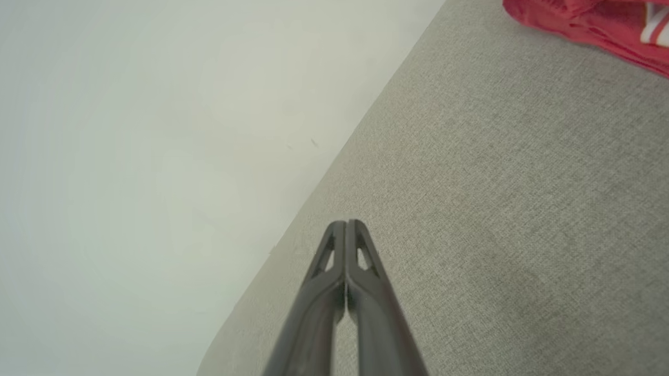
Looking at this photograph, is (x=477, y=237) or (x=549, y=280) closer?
(x=549, y=280)

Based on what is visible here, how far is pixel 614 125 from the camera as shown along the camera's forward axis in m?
0.145

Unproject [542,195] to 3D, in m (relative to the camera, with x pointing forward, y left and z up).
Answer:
(0.160, -0.112, -0.003)

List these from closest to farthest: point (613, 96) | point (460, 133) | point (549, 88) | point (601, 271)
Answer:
point (601, 271), point (613, 96), point (549, 88), point (460, 133)

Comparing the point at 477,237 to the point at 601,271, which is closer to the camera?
the point at 601,271

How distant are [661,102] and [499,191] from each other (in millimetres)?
84

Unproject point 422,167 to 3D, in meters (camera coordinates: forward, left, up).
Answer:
(0.272, -0.077, 0.018)

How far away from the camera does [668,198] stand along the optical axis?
0.114 meters

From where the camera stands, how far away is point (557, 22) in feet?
0.610

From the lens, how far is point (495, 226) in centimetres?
17.6

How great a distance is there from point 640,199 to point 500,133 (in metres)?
0.099

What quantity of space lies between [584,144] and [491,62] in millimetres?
134

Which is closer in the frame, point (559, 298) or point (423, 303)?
point (559, 298)

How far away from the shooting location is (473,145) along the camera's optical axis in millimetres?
227

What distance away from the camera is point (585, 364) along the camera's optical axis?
113mm

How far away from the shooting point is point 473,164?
0.217m

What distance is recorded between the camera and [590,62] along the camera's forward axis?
0.576 ft

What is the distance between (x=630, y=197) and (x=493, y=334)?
89mm

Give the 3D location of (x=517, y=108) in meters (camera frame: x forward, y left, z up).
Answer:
(0.207, -0.123, 0.054)

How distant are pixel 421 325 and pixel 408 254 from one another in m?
0.056

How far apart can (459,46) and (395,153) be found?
0.126 meters

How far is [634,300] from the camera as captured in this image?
10.9 centimetres

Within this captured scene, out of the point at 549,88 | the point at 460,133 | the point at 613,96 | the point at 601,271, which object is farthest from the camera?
the point at 460,133
